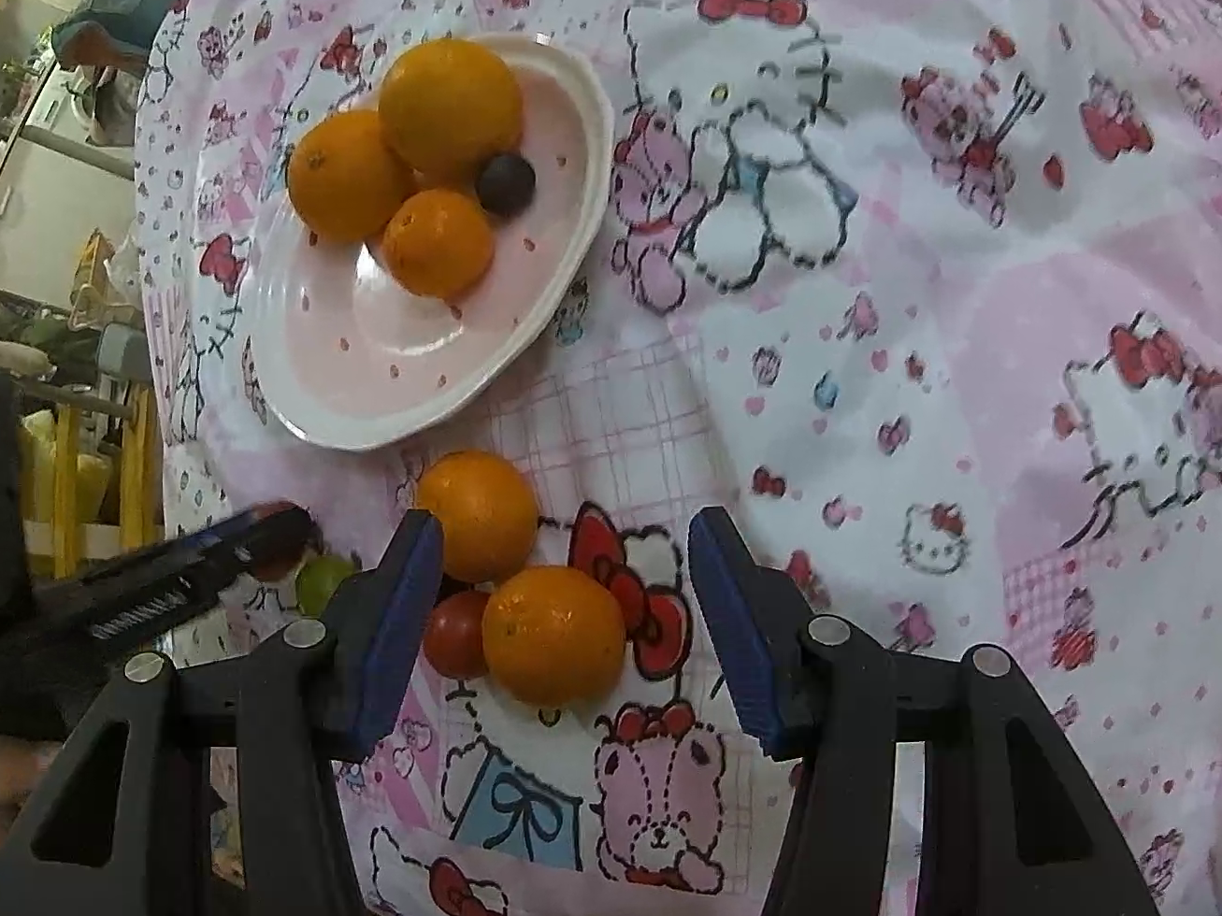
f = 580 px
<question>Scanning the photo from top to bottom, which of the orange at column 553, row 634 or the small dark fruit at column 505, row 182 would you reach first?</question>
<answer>The small dark fruit</answer>
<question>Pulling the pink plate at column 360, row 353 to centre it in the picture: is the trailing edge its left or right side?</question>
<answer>Left</answer>
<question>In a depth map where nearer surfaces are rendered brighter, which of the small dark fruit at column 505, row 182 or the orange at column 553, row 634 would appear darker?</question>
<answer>The small dark fruit</answer>
